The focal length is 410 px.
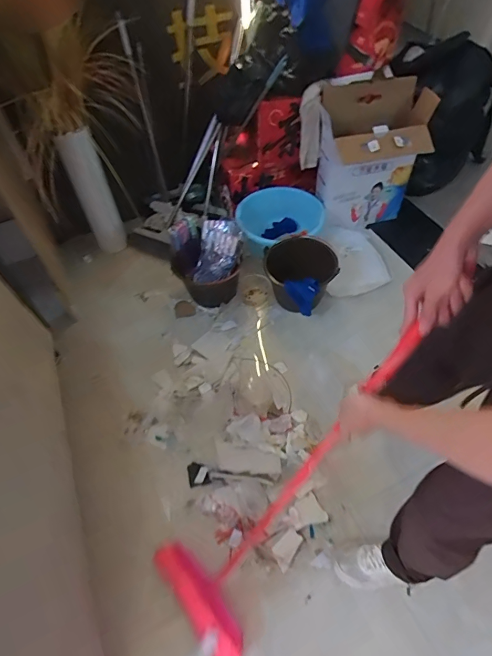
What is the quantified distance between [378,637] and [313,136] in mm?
1646

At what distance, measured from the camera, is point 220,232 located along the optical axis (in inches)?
62.10

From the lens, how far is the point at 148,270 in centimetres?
179.2

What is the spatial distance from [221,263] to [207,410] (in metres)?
0.558

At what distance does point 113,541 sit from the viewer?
1.110 metres

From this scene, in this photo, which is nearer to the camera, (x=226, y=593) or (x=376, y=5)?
(x=226, y=593)

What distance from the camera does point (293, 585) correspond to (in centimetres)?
106.7

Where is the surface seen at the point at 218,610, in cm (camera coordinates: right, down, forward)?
(-6.6, 69.5, 101.4)

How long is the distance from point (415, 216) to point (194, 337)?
120.0 cm

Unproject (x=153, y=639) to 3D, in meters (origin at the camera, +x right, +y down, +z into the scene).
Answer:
(-0.221, 0.744, 0.993)

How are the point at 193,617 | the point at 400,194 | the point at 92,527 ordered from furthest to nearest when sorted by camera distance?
1. the point at 400,194
2. the point at 92,527
3. the point at 193,617

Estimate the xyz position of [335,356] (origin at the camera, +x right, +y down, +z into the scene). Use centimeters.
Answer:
(31.9, 10.1, 143.2)

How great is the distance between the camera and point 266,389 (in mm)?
1381

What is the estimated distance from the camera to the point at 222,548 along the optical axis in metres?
1.121

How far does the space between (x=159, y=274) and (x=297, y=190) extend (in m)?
0.726

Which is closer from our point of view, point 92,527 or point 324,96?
point 92,527

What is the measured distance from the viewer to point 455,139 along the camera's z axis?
186.8 cm

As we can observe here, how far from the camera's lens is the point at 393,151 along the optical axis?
1522 mm

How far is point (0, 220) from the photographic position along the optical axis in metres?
1.746

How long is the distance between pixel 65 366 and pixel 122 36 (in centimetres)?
108.0

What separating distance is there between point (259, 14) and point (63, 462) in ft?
5.262

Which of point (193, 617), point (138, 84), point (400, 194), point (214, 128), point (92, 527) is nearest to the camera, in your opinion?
point (193, 617)
